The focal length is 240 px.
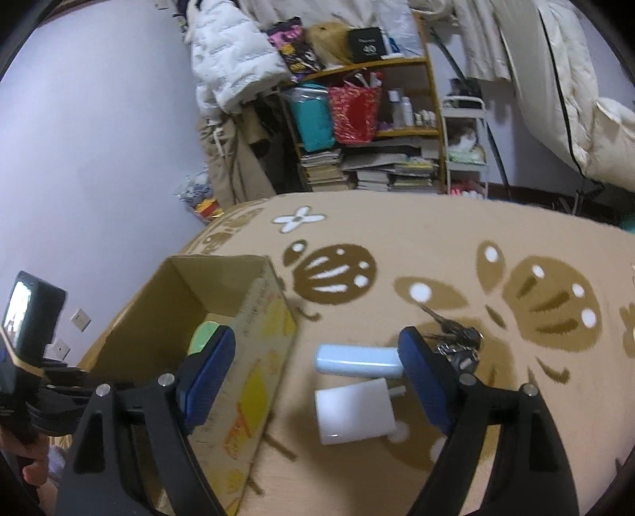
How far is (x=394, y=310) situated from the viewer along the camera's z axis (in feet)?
0.875

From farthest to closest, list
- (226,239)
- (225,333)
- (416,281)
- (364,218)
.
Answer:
(226,239)
(364,218)
(416,281)
(225,333)

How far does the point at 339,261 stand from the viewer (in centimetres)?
34.9

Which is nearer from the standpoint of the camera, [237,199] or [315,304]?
[315,304]

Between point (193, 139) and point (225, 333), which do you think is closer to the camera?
point (225, 333)

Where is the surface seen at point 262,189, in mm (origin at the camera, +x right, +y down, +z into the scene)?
(-279, -387, 1220)

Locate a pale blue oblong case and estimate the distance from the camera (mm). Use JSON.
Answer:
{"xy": [357, 361], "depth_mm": 211}

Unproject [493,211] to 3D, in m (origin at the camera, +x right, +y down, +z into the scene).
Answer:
(0.322, -0.094, 0.352)

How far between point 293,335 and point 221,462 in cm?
16.8

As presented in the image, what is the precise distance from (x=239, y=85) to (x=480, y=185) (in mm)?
1192

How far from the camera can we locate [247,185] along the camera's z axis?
3.970 ft

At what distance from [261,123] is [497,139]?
4.091ft

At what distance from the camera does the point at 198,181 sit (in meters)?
1.188

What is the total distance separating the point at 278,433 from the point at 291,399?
0.038 metres

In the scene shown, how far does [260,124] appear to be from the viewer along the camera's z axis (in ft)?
3.558

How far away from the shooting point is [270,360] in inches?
8.58

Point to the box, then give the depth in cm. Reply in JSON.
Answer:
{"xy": [258, 357], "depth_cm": 19.5}

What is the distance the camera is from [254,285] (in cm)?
19.3

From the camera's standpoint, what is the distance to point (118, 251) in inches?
36.99
